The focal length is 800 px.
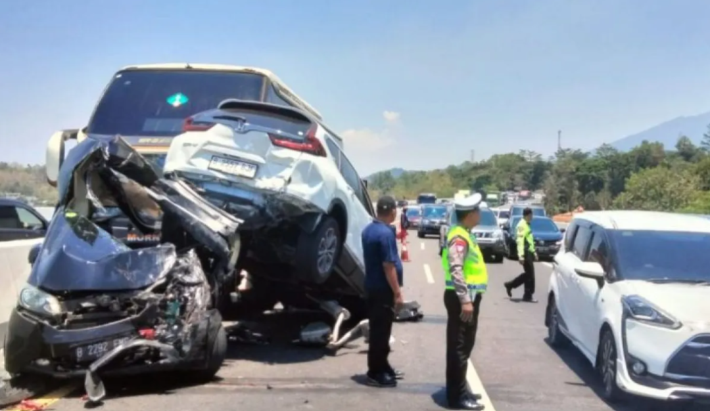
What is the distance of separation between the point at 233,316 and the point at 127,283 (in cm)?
420

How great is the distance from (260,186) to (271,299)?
333cm

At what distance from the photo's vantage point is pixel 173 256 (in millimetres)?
7508

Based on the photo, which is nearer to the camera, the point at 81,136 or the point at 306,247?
the point at 306,247

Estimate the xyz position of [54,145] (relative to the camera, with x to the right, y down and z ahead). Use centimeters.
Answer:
(-420, -84, 1123)

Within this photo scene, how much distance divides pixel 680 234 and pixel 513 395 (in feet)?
8.21

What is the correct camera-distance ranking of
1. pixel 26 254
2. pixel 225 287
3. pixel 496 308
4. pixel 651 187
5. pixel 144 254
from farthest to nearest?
pixel 651 187 → pixel 496 308 → pixel 26 254 → pixel 225 287 → pixel 144 254

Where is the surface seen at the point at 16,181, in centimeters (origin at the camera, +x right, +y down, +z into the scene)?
(-802, -57, 1903)

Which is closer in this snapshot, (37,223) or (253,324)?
(253,324)

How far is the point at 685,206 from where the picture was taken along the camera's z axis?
157 feet

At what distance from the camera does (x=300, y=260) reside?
8.87m

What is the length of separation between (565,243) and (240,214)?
14.3ft

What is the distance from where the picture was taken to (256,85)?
38.8 feet

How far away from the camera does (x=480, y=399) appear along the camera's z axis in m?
7.36

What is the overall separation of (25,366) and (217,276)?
2018 millimetres

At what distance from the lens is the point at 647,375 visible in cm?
678

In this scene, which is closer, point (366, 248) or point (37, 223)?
point (366, 248)

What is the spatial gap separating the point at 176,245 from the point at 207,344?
51.0 inches

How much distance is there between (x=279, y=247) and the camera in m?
9.36

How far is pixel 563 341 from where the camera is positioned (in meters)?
10.1

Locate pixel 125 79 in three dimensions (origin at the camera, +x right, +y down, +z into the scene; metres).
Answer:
(-3.45, -1.91, 12.09)

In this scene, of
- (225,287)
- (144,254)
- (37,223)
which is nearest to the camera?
(144,254)

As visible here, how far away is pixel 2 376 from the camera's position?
7.63 metres
